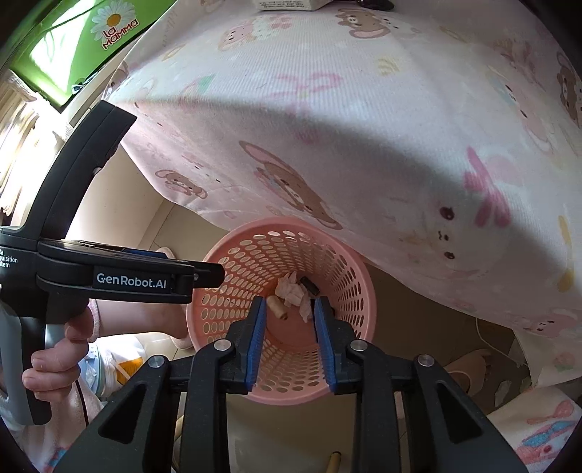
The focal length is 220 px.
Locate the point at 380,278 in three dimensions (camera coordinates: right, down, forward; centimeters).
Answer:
(19.1, 7.0, 44.5)

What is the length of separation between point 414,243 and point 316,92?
8.5cm

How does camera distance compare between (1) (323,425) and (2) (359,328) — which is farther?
(1) (323,425)

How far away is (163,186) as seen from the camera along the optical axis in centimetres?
31.9

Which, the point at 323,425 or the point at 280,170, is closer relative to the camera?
the point at 280,170

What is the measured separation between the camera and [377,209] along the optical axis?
9.4cm

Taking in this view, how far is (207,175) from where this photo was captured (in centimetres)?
26.5

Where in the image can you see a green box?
(73, 44)

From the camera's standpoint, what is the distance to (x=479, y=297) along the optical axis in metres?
0.10

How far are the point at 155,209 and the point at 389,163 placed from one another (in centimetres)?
63.6

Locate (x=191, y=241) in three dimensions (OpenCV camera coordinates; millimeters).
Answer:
(-265, -10, 559)

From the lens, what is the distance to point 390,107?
0.213 feet

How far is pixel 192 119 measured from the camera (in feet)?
0.34

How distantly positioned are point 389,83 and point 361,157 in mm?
42

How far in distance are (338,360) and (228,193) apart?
0.953 feet

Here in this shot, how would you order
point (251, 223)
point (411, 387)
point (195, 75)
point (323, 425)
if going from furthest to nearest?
point (323, 425), point (251, 223), point (195, 75), point (411, 387)

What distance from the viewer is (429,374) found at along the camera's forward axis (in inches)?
2.25

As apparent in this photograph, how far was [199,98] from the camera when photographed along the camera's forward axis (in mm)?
88
